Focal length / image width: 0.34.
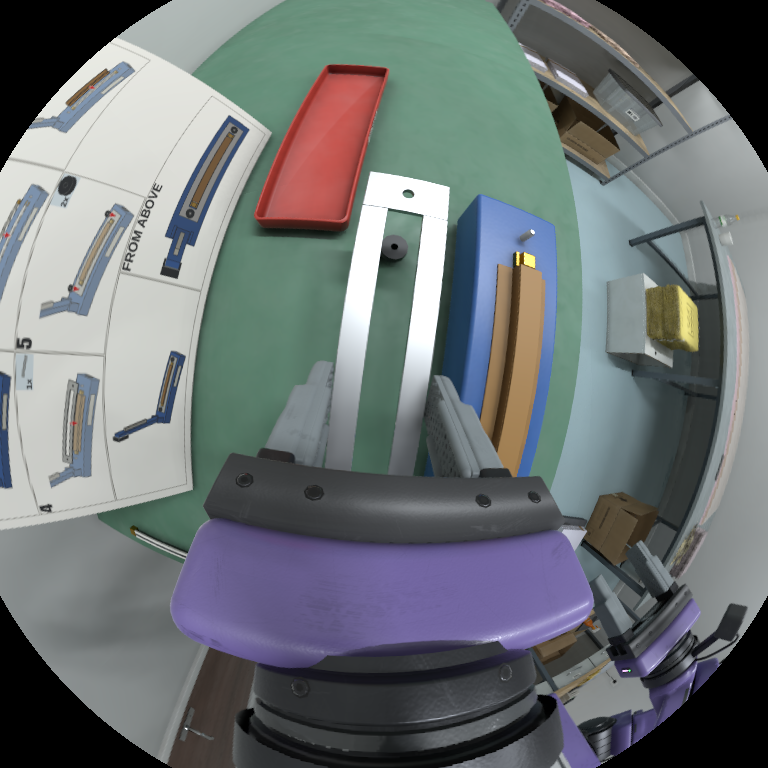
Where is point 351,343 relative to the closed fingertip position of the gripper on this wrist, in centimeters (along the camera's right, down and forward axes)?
(-1.7, -2.6, -0.4)

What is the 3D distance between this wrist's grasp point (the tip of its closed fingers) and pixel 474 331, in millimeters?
83

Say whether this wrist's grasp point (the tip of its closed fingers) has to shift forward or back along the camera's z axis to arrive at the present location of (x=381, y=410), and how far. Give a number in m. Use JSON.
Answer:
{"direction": "forward", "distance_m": 0.087}

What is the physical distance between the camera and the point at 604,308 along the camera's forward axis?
115.3 centimetres

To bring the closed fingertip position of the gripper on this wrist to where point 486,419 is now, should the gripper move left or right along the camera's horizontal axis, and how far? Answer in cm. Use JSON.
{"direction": "right", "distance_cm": 7.8}

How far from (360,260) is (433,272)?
4.5 cm

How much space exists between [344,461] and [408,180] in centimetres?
18.9

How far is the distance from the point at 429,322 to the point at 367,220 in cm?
7.5

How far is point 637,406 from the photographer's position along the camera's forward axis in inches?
49.90

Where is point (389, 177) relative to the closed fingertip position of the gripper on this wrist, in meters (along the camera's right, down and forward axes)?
(0.006, -0.141, -0.014)

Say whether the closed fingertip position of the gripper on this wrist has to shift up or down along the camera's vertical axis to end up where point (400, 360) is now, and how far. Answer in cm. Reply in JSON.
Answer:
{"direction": "up", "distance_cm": 2.4}

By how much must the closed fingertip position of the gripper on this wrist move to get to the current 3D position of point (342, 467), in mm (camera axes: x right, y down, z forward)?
(-24, 48, 3)

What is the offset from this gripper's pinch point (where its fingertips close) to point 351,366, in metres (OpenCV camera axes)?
(-0.017, -0.013, -0.003)

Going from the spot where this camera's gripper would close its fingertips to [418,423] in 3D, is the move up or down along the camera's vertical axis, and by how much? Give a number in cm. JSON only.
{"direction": "down", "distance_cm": 2.1}

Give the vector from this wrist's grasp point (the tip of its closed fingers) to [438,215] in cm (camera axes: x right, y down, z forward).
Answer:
(3.7, -11.3, -0.8)

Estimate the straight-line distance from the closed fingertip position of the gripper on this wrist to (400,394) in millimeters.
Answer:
12

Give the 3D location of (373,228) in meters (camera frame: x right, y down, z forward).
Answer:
(-0.006, -0.095, 0.143)

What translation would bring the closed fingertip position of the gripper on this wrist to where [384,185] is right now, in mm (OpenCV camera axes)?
(2, -133, -14)

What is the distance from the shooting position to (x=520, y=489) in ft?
0.22

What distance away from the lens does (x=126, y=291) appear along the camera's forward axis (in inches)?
5.15
